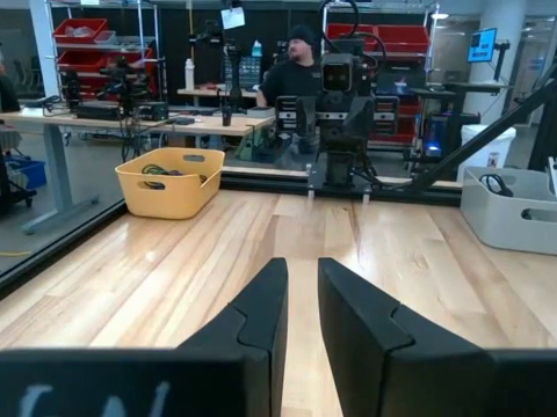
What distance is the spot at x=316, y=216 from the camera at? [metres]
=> 0.660 m
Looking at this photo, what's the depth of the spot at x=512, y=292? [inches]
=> 17.7 in
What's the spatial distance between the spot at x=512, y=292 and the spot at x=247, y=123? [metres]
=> 1.788 m
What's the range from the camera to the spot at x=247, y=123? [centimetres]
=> 208.4 cm
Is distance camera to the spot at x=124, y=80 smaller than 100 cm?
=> no
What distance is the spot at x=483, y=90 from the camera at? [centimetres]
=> 356.5 cm
